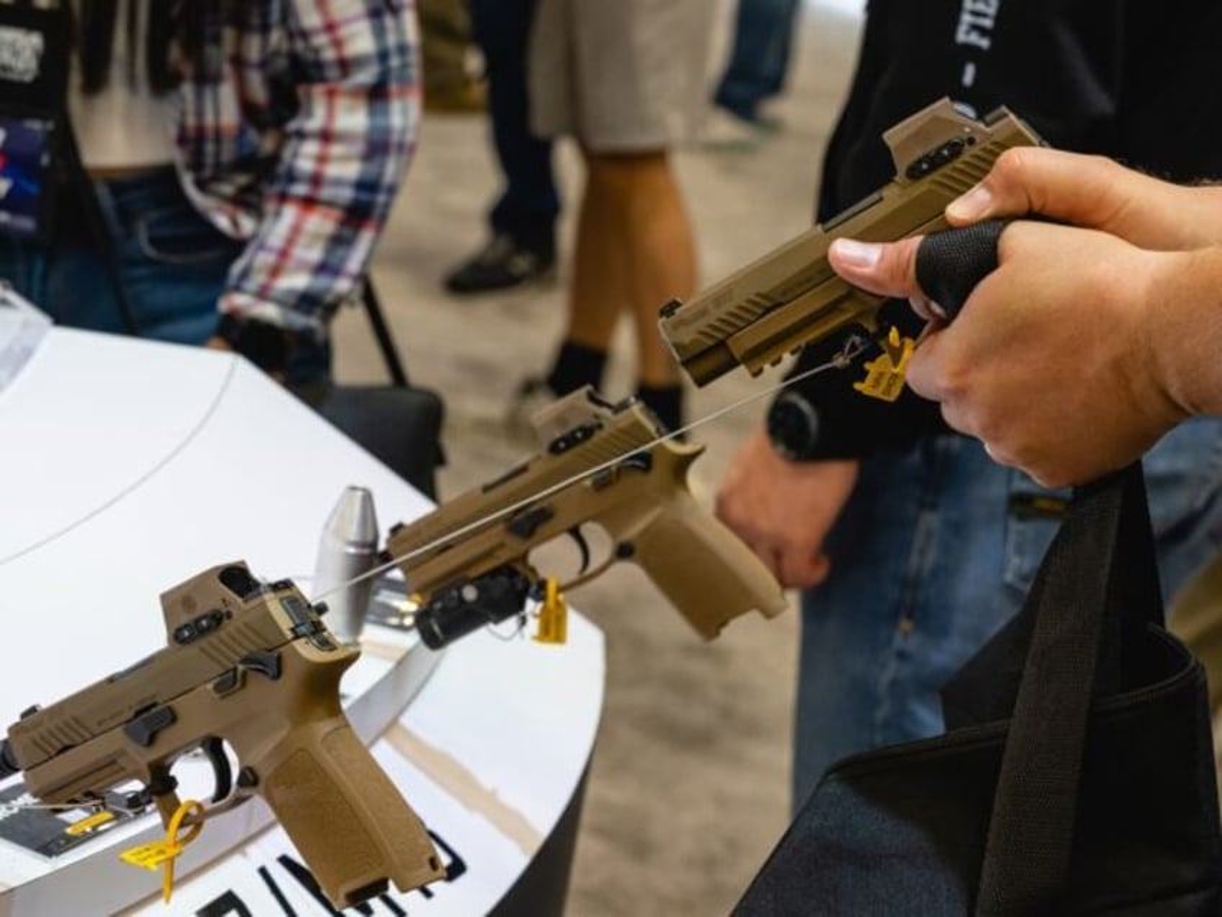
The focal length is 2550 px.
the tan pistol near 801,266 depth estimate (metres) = 1.08
